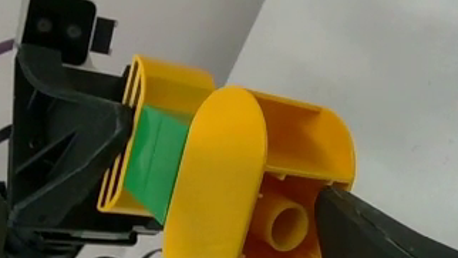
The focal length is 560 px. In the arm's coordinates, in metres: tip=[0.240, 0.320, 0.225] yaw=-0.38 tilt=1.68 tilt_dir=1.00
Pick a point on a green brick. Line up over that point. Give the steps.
Green brick: at (154, 158)
Where the gripper would land: (205, 215)
Gap right in the picture ≈ -0.017 m
Gap up in the picture ≈ 0.037 m
Picture right, in the arm's axes = (cos(yaw), sin(yaw)) = (cos(-0.38), sin(-0.38)) = (0.929, -0.371)
Picture up, in the arm's axes = (-sin(yaw), cos(yaw)) = (0.371, 0.929)
Move = gap right × picture right + gap up × picture up = -0.017 × (0.929, -0.371) + 0.037 × (0.371, 0.929) = (-0.002, 0.041) m
Target = tip + move = (0.240, 0.320) + (-0.002, 0.041) = (0.238, 0.361) m
Distance to move = √((-0.002)² + 0.041²) = 0.041 m
Already lined up (within 0.02 m)? 0.041 ≥ 0.02, so no
